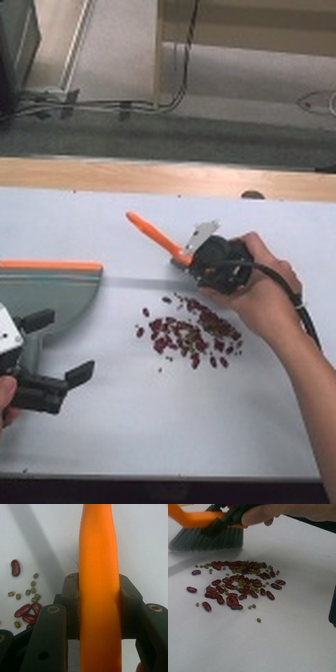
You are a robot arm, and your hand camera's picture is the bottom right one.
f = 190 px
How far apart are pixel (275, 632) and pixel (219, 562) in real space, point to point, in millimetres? My estimate is 153 millimetres.
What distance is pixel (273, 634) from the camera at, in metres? It's 0.243 metres away.
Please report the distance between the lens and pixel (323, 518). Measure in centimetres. 29.4 centimetres from the camera.
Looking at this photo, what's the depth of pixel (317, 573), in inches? The depth is 15.1 inches.
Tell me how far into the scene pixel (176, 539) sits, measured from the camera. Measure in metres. Around 0.310 metres.
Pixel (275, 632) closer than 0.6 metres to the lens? yes
